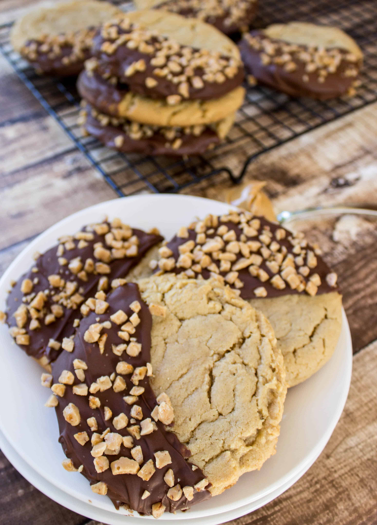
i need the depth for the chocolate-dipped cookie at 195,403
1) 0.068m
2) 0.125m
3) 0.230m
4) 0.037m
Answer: 3
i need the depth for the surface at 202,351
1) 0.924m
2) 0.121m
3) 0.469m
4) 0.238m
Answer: 4
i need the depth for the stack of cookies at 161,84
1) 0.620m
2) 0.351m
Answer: 2
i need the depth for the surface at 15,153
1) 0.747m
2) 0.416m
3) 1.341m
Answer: 2
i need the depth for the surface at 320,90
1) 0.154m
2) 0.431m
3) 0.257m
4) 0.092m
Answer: 2
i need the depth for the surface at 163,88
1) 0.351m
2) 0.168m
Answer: 1
